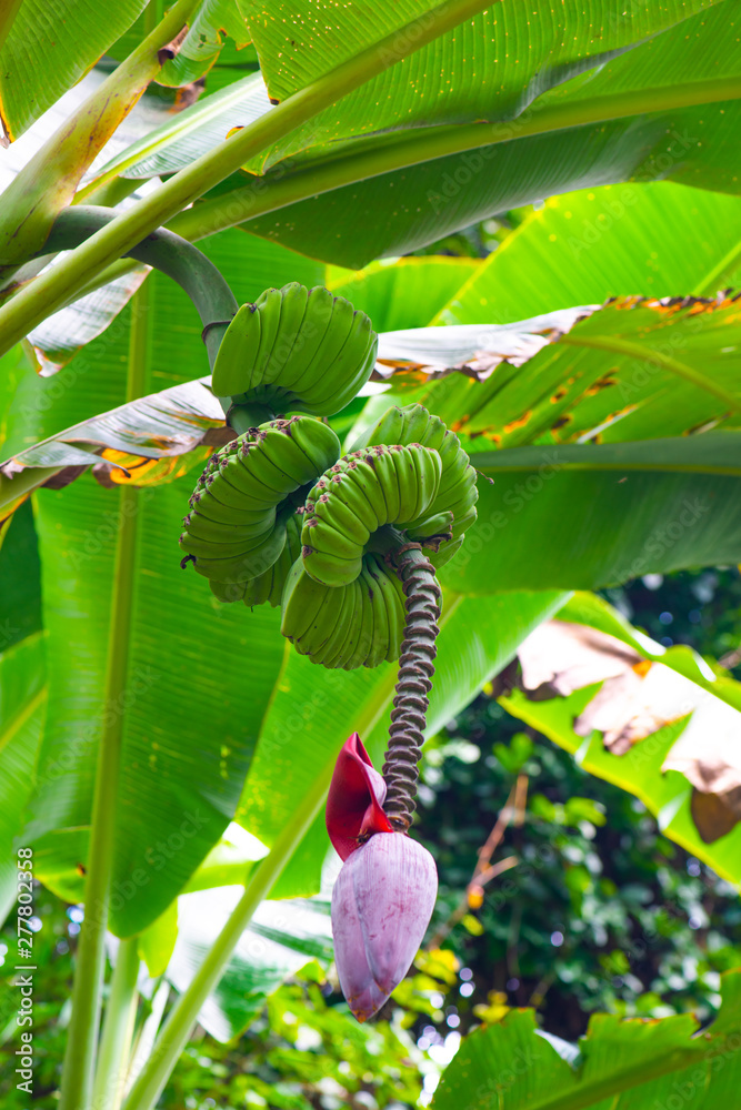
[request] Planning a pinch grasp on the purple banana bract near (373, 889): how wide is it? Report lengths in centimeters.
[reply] 9.7 cm
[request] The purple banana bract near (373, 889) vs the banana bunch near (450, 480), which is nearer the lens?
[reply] the purple banana bract
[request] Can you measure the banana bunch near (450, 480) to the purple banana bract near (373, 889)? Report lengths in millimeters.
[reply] 500 mm
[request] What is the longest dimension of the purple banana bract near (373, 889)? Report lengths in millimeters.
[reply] 258 mm
